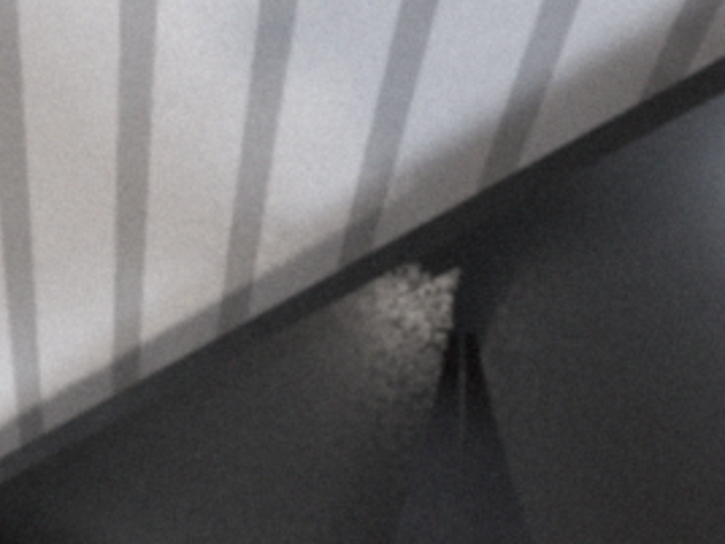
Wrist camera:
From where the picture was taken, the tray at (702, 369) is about 81 millimetres away.
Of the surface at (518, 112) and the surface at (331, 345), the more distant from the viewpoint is the surface at (331, 345).
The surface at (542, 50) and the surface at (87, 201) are 74 millimetres apart.
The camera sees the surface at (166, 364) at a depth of 108 millimetres.
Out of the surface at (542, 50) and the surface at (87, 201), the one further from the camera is the surface at (87, 201).
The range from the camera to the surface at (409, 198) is 78 millimetres.
